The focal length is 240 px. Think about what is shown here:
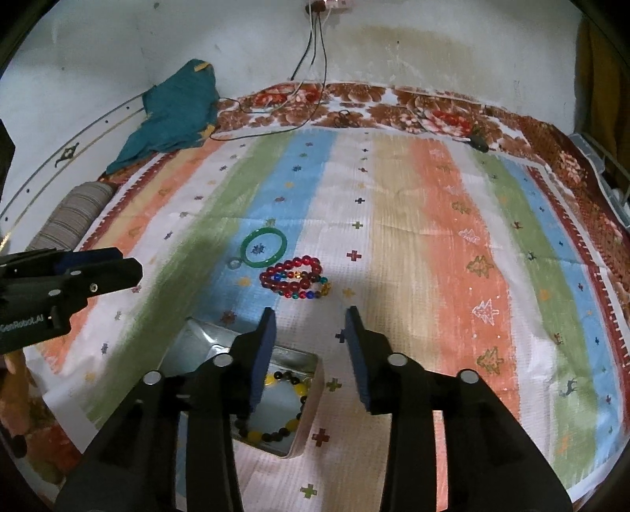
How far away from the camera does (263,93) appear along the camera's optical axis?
2.736 feet

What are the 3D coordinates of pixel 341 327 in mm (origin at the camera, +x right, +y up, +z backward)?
(30, -79, -266)

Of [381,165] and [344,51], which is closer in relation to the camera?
[381,165]

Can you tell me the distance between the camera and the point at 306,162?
1.683 feet

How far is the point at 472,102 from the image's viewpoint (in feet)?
2.145

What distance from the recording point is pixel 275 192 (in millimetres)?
446

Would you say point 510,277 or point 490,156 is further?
point 490,156

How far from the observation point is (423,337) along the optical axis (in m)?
0.244

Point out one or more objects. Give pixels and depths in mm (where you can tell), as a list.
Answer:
- stained white wall [453,51]
- black-and-yellow beaded bracelet [284,406]
- floral blanket [394,102]: 689 mm
- striped bolster [71,221]
- teal garment [177,114]: 694 mm

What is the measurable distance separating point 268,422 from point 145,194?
61.7cm

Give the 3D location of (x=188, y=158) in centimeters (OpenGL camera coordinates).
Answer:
(-37.7, 29.4, -61.3)

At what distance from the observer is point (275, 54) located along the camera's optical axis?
2.352 ft

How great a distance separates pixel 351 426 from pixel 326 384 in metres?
0.053

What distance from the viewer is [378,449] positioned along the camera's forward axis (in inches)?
6.65

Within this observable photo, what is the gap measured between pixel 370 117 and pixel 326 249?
56.5 centimetres

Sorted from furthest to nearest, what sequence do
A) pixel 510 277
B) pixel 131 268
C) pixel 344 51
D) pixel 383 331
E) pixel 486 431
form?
pixel 344 51
pixel 510 277
pixel 383 331
pixel 131 268
pixel 486 431

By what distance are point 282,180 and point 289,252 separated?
0.641 ft

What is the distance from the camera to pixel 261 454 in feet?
0.561
